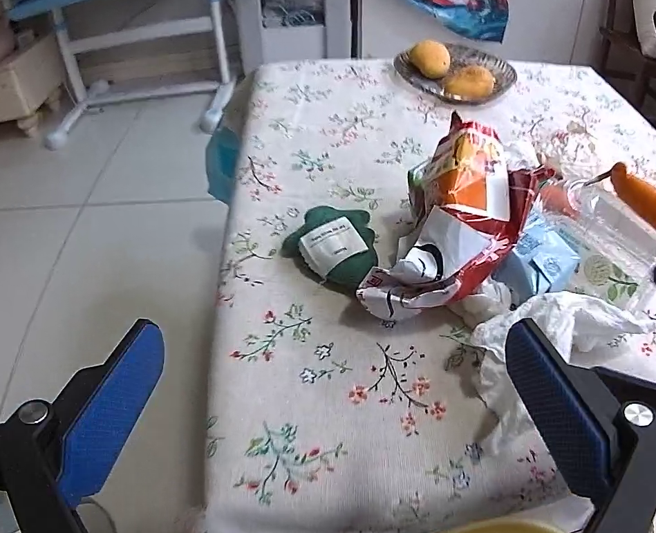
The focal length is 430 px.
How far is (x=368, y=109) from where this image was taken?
420 mm

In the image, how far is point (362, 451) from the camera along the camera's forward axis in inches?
8.08

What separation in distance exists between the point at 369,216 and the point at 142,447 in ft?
1.87

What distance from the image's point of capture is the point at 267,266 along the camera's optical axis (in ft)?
0.94

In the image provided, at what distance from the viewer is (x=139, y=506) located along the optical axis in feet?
1.79

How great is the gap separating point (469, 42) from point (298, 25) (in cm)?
54.9

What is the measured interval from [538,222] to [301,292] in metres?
0.16

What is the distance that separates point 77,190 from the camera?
3.344ft

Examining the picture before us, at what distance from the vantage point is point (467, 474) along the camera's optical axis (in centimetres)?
19.2

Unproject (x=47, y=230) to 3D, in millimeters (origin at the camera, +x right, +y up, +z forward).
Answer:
(-718, 66, 921)

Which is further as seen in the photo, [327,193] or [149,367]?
[327,193]

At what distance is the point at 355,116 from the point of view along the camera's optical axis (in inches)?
16.22

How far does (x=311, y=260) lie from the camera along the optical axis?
0.27m

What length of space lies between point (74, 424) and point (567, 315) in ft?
0.69

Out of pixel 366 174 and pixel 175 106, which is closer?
pixel 366 174

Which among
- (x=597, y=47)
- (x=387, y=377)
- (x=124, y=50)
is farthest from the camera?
(x=124, y=50)

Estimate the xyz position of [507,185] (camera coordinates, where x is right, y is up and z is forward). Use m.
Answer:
(0.105, 0.045, 0.231)

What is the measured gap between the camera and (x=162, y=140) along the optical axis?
115.1 cm

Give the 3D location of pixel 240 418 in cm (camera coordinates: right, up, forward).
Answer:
(-4.7, -8.3, 21.6)

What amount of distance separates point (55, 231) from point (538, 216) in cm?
106.2

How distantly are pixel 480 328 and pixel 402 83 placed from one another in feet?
1.12

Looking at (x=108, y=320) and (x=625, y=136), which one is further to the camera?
(x=108, y=320)

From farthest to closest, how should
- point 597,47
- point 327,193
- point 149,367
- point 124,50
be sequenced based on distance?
point 124,50 → point 597,47 → point 327,193 → point 149,367
